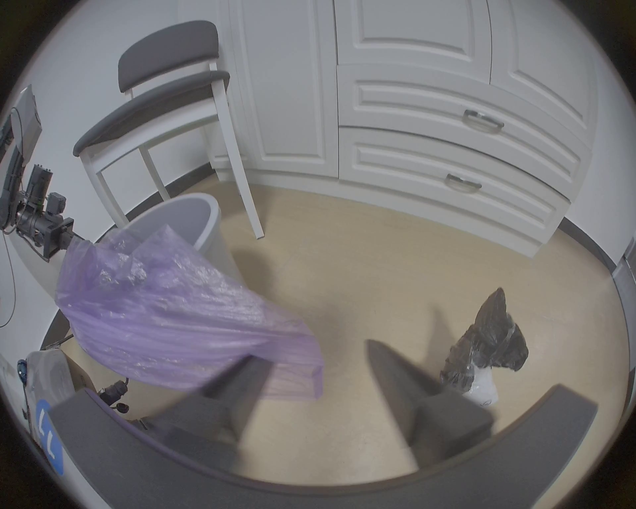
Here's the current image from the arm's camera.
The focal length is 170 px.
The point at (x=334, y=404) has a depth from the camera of 219 mm.
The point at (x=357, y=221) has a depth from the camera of 538 mm.
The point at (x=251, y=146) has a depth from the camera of 645 mm.
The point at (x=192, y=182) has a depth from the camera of 941 mm.
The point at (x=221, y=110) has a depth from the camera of 259 mm.
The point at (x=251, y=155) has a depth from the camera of 683 mm.
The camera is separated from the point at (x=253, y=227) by 481 mm.
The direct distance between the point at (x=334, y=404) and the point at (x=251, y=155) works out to 892 mm.
